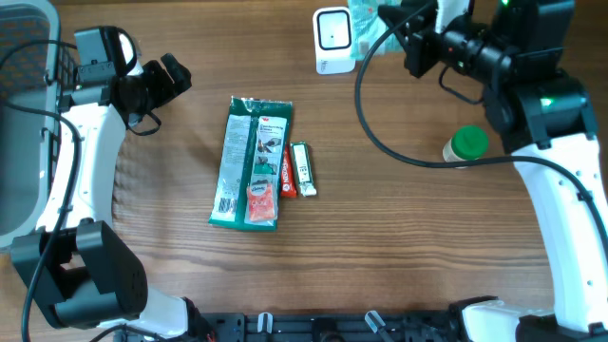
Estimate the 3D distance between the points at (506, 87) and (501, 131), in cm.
4.4
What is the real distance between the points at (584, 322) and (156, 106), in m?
0.656
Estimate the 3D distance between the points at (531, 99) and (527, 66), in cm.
4.4
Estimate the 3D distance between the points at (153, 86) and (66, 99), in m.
0.180
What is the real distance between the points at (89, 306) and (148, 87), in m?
0.368
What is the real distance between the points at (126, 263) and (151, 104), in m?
0.334
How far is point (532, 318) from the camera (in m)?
0.473
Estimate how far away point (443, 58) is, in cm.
52.0
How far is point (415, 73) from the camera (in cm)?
54.2
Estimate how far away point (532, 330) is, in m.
0.450
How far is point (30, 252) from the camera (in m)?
0.416
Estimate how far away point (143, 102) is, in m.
0.681
